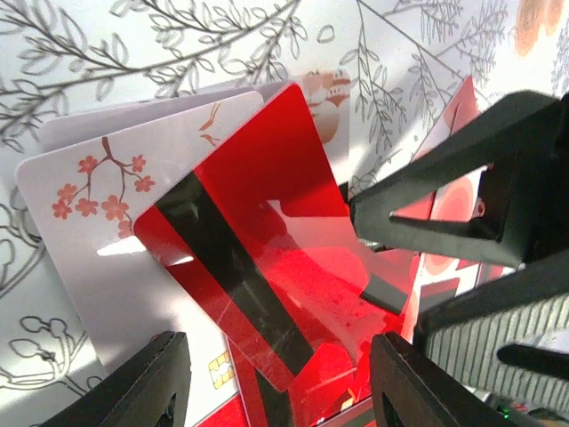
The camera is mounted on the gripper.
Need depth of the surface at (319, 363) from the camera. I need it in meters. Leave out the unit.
0.14
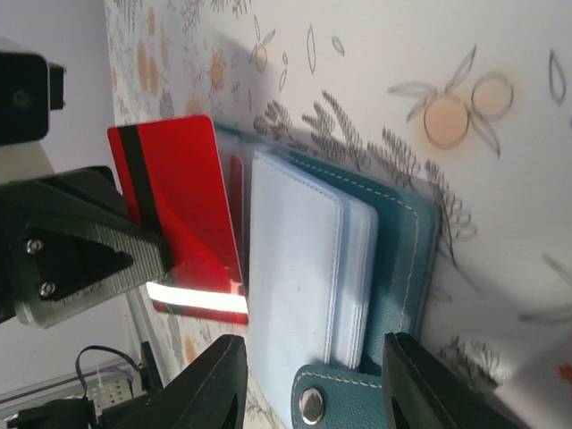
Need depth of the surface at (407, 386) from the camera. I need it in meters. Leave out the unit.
0.07
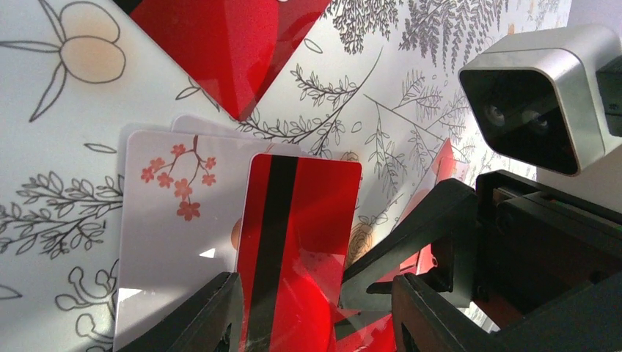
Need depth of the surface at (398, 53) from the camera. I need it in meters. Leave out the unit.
0.14
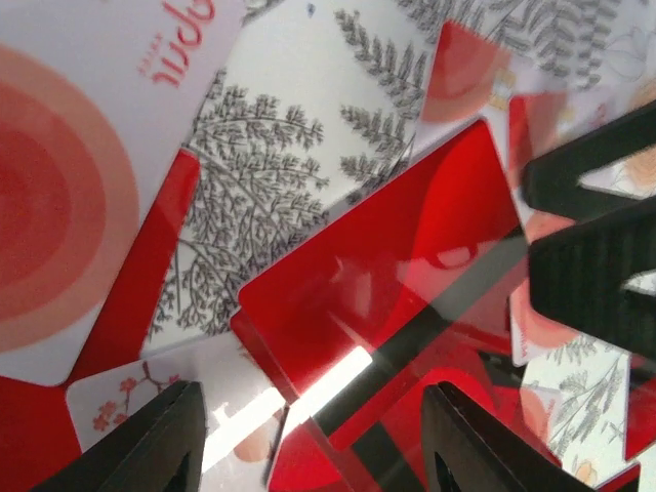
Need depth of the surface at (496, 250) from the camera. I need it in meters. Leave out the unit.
0.14
